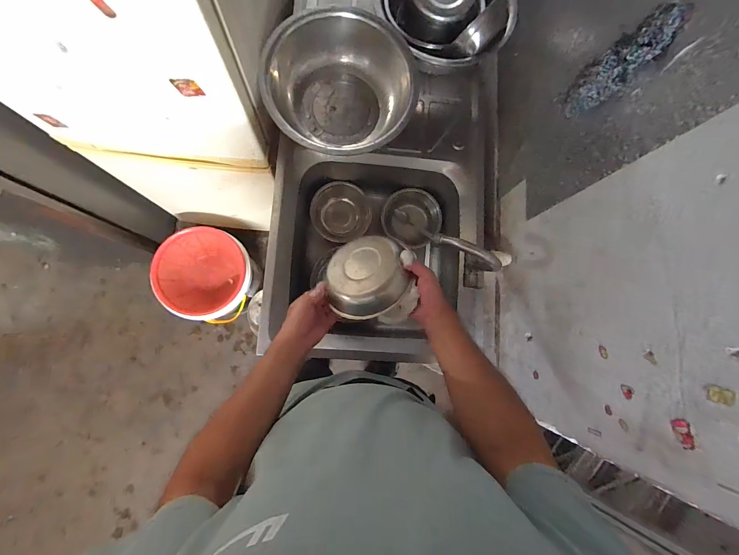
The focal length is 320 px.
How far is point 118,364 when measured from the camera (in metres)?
1.405

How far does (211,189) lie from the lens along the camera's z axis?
1.251 m

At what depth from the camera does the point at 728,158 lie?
1.004ft

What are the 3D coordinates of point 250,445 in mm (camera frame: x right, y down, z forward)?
(-161, 226, 429)

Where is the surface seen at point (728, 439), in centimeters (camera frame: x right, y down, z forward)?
(32.8, 14.7, 29.0)

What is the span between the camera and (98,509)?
4.397ft

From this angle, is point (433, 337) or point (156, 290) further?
point (156, 290)

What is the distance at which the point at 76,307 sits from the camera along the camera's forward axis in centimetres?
144.1

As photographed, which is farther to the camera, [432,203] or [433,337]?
[432,203]

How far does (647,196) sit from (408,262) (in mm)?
320

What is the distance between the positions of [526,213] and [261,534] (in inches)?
26.10

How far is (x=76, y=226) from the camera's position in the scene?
1399 millimetres

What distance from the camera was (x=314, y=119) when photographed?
78.8cm

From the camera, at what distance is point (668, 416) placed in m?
0.345

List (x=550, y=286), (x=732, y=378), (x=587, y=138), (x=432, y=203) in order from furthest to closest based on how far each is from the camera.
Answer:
(x=432, y=203)
(x=550, y=286)
(x=587, y=138)
(x=732, y=378)

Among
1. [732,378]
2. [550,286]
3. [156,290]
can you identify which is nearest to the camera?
[732,378]

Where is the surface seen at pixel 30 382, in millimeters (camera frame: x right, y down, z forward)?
(-1495, 464, 1399)

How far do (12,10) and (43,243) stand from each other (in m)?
1.427

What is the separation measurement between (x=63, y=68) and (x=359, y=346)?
2.405 ft

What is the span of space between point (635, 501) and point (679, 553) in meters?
0.146

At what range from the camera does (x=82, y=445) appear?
53.36 inches

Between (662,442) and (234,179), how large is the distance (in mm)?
1388

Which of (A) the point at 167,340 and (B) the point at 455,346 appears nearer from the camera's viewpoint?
(B) the point at 455,346
